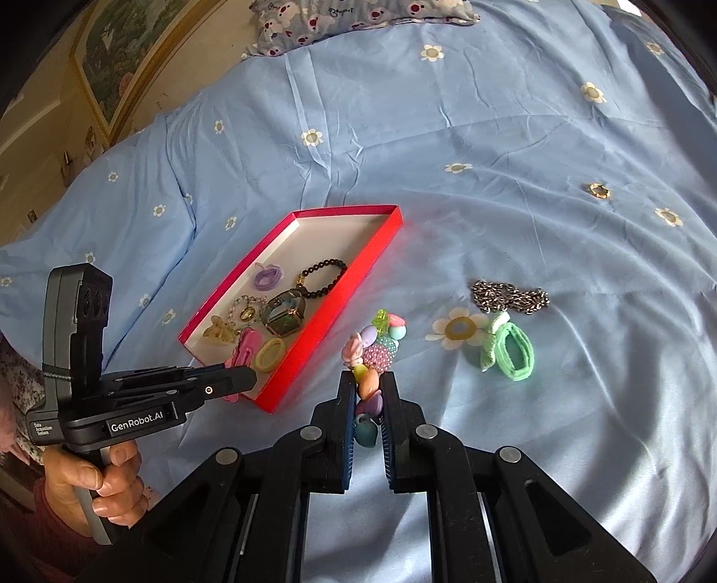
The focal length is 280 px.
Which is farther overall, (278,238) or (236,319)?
(278,238)

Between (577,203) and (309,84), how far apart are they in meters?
0.584

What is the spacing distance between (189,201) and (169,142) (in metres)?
0.265

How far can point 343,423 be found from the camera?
0.081 metres

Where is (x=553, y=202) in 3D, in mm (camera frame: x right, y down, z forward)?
(216, -120, 245)

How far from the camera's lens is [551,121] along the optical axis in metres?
0.308

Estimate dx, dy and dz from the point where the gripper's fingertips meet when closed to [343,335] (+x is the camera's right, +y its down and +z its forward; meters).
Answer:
(-0.020, -0.011, 0.123)

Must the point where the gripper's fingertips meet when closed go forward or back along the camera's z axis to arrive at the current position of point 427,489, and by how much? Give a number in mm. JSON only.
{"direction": "back", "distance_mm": 66}

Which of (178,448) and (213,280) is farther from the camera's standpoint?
(213,280)

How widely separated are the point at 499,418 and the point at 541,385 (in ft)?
0.118

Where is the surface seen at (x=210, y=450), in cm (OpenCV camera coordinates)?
(-14.9, 13.8, 21.1)

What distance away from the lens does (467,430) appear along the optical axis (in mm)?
146

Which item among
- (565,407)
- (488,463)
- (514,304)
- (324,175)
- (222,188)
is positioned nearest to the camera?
(488,463)

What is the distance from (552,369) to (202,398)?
22.9 centimetres

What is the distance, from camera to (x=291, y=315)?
272 mm

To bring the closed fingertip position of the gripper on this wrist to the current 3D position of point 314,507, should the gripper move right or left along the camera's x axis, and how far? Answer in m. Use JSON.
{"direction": "left", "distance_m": 0.033}

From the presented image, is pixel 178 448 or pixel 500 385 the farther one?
pixel 178 448

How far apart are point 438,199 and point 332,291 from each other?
184 mm

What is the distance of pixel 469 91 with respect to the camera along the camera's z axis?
37.2 centimetres

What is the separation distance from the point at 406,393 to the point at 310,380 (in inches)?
3.43

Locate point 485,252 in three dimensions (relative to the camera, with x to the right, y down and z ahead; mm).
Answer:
(121, -55, 253)

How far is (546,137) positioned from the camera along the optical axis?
317 millimetres

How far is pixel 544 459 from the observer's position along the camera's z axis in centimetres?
11.3

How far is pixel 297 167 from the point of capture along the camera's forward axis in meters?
0.560

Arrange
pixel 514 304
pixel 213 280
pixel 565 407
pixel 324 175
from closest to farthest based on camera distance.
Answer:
pixel 565 407
pixel 514 304
pixel 213 280
pixel 324 175

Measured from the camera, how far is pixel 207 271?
0.547 metres

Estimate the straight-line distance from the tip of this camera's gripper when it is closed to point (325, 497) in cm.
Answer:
8.8
